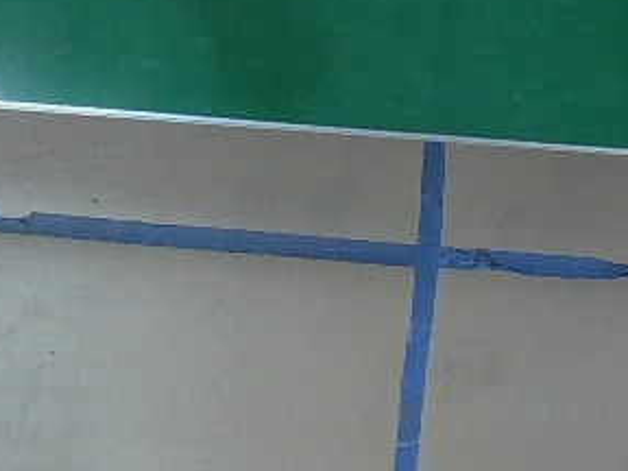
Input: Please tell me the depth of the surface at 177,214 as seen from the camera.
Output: 17.5 inches
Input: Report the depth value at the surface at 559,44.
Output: 14.5 inches
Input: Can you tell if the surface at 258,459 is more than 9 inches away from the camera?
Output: yes
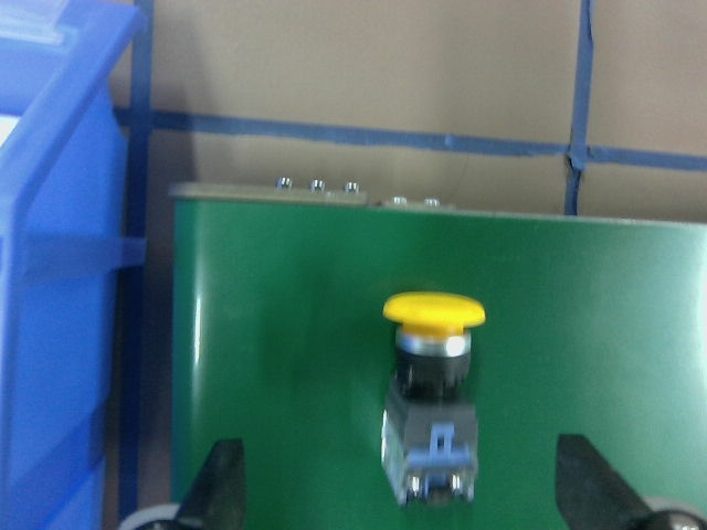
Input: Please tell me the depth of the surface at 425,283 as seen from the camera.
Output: 8.6 inches
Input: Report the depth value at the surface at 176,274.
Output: 8.2 inches
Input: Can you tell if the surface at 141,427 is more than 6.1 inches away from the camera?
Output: yes
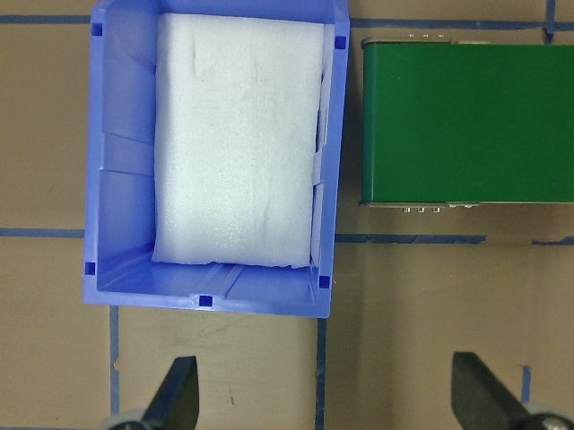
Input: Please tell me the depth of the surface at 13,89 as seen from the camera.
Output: 18.2 inches
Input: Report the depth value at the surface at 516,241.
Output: 18.6 inches
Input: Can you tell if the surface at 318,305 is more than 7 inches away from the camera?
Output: yes
